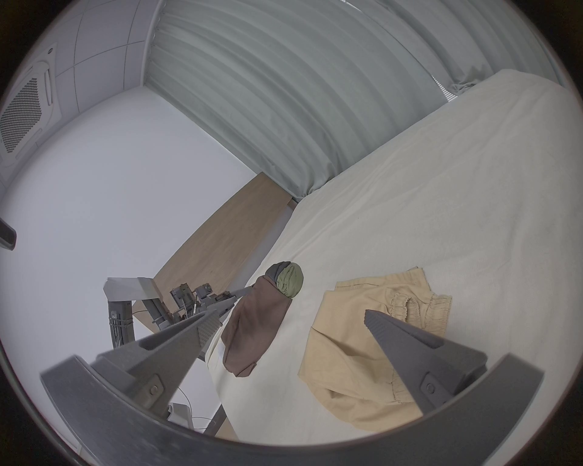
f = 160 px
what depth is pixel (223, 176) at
Around 1.265 m.
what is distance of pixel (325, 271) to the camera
Around 0.467 m.
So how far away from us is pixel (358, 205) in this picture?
Around 0.584 m.
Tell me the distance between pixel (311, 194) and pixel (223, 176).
Around 0.788 m.
